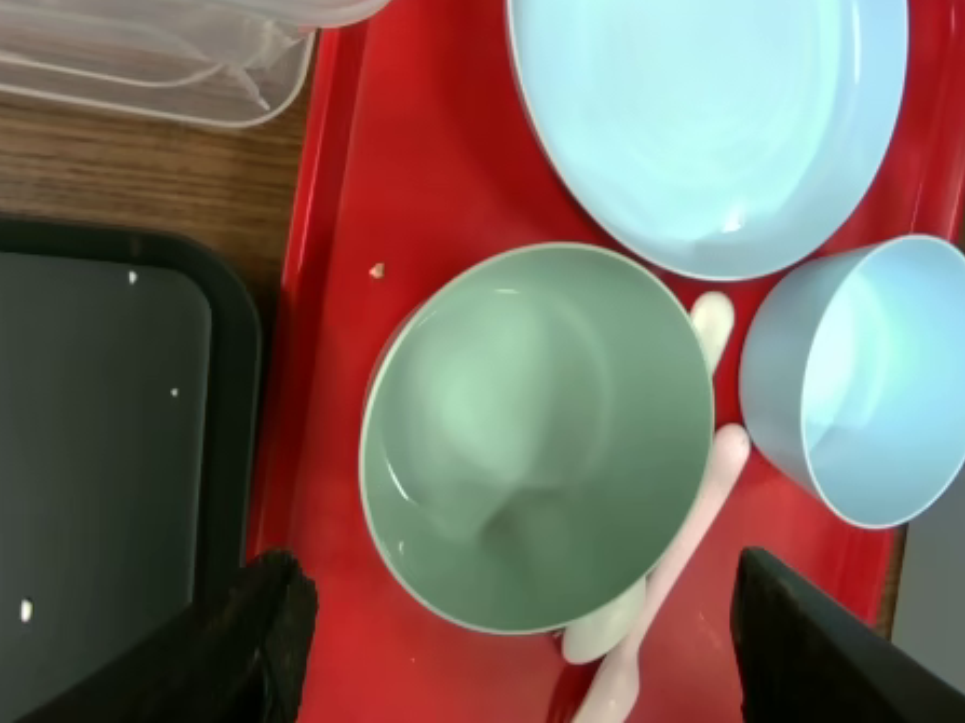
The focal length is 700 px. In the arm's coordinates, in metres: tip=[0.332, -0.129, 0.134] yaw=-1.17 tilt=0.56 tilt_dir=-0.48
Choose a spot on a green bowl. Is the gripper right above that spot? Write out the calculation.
Green bowl: at (538, 417)
Where the gripper would land: (324, 396)
Offset right in the image ≈ 0.077 m
Offset up in the image ≈ -0.014 m
Image right, in the arm's axes = (cos(yaw), sin(yaw)) = (cos(-1.17), sin(-1.17)) = (0.390, -0.921)
Image up, in the arm's axes = (-sin(yaw), cos(yaw)) = (0.921, 0.390)
Move = offset right × image right + offset up × image up = 0.077 × (0.390, -0.921) + (-0.014) × (0.921, 0.390) = (0.017, -0.076) m
Goal = tip + move = (0.332, -0.129) + (0.017, -0.076) = (0.349, -0.205) m
Length of the move = √(0.017² + (-0.076)²) = 0.078 m
Lined up (within 0.02 m)? 0.078 ≥ 0.02, so no
